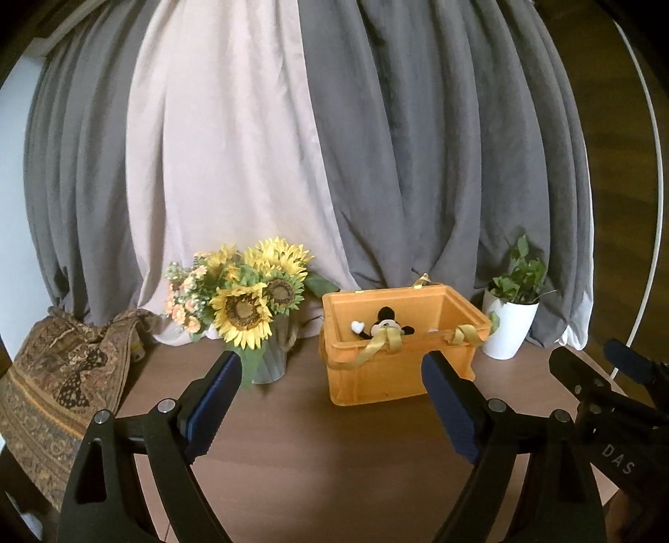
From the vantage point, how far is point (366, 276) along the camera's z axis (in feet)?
2.111

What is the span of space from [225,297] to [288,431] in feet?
0.789

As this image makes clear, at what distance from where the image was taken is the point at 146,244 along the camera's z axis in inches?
19.59

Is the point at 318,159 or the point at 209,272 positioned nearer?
the point at 209,272

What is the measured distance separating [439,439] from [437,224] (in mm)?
449

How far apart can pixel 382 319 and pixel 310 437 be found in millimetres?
280

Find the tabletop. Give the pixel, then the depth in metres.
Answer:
(317,451), 0.335 metres

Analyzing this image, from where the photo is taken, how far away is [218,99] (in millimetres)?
386

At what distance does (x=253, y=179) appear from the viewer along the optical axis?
48.2cm

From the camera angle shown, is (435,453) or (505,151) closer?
(435,453)

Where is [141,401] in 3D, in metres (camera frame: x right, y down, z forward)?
(-0.400, 0.248, 0.390)

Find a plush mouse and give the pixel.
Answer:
(387,323)

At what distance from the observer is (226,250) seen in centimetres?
42.3

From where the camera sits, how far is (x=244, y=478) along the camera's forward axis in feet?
0.916

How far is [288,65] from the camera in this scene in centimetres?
40.7

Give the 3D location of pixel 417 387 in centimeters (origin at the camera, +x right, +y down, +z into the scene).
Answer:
(15.9, 19.2, 43.0)

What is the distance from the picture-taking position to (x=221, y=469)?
0.948ft

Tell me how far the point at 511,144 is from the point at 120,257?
40.09 inches

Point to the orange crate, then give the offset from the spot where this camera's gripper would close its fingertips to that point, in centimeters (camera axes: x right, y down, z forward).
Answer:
[401,372], offset (11.8, 11.5, 27.7)
